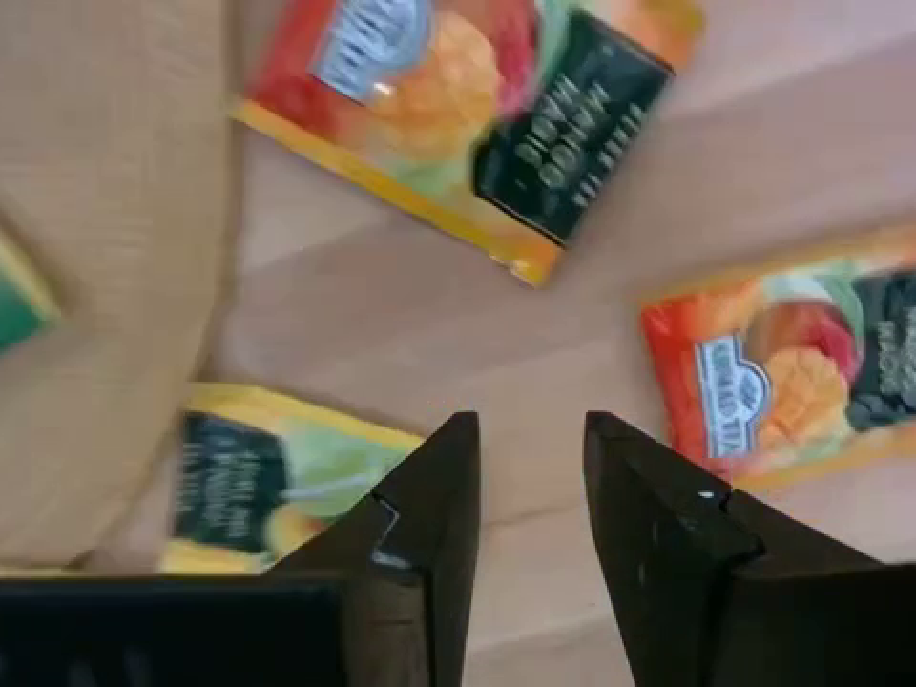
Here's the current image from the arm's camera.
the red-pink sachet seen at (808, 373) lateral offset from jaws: 7 centimetres right
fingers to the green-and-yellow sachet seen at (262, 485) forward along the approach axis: 5 centimetres
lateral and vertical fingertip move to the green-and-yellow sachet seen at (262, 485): 7 centimetres left and 4 centimetres down
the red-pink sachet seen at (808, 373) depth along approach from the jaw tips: 4 centimetres
